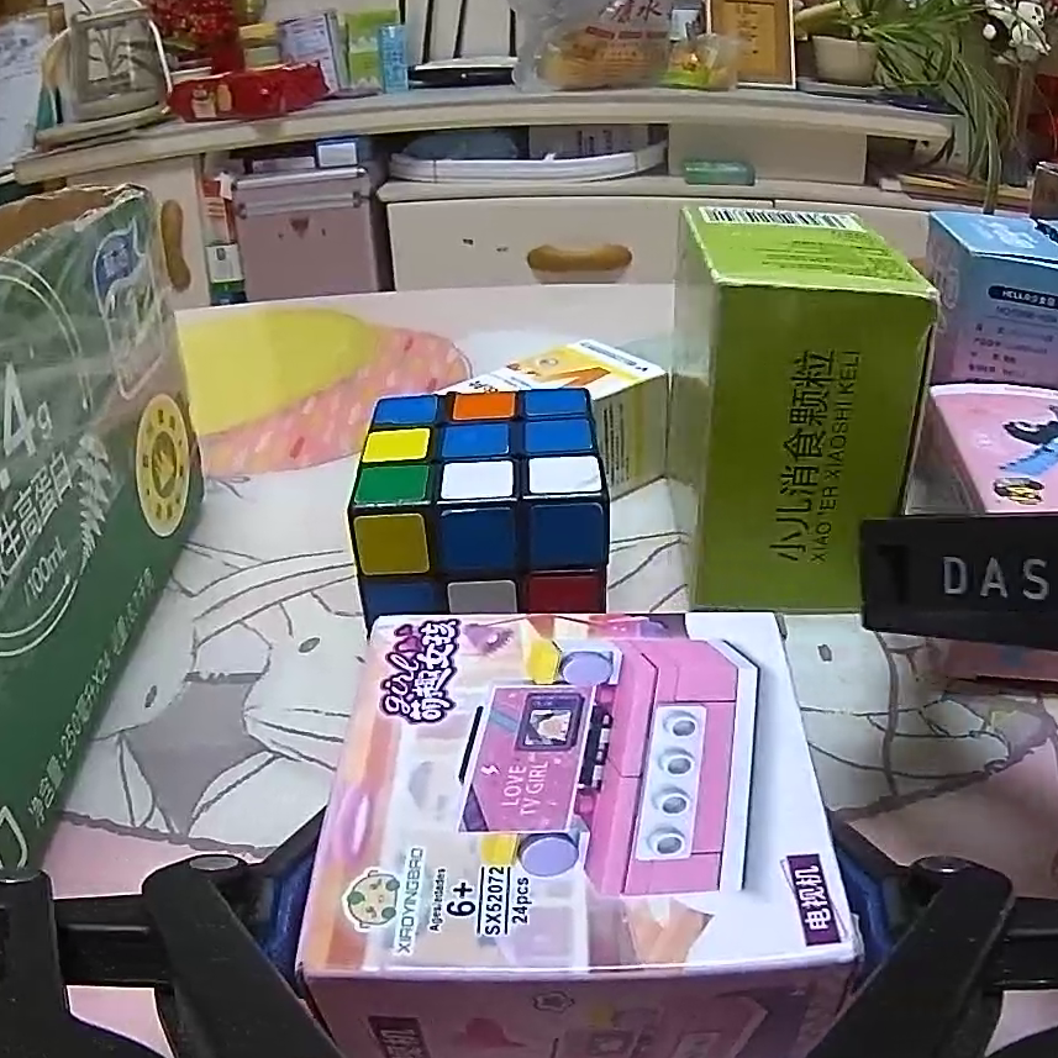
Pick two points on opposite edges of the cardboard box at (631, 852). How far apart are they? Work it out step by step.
True size ≈ 6.2 cm
Edges: (317, 853), (833, 852)
Apparent size = √((833 - 317)² + (853 - 852)²) = 516 px
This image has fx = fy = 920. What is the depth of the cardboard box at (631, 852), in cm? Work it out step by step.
Depth = focal length × true size / apparent size = 920 × 6.2 / 516 = 11.1 cm
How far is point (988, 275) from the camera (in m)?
0.204
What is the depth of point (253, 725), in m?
0.191
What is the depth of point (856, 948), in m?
0.094
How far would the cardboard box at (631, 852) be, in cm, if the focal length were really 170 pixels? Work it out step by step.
Depth = focal length × true size / apparent size = 170 × 6.2 / 516 = 2.0 cm
